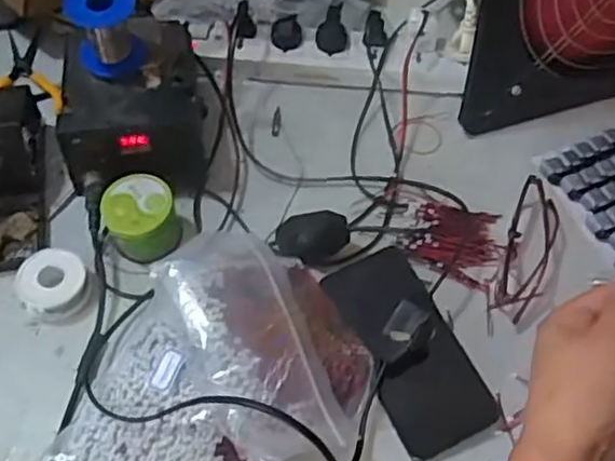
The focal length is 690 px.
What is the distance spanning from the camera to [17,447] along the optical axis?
517 millimetres

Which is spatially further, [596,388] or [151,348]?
[151,348]

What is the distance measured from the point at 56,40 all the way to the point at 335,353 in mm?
457

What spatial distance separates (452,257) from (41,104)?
0.415 metres

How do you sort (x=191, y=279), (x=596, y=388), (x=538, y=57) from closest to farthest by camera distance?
(x=596, y=388)
(x=191, y=279)
(x=538, y=57)

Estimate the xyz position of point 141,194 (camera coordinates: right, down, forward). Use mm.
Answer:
(-135, -29, 571)

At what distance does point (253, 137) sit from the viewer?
67.5 centimetres

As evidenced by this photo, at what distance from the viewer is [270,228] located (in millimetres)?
627

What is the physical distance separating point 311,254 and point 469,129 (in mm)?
221

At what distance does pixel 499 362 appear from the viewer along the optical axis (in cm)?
56.6

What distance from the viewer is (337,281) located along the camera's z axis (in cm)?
58.6

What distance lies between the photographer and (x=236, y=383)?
45.4 centimetres

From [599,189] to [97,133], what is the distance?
1.476 feet

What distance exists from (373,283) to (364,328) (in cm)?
5.1

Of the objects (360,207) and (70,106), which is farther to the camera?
(360,207)

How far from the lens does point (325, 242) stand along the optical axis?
58.2cm

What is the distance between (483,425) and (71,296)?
1.109ft

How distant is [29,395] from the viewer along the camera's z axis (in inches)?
21.17

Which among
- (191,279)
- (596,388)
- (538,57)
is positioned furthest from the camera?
(538,57)

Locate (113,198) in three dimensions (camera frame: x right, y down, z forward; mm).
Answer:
(-157, -26, 570)

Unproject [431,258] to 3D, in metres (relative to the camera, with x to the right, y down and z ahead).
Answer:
(0.108, 0.025, 0.604)

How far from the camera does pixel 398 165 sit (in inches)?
25.74

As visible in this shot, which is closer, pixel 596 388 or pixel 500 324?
pixel 596 388
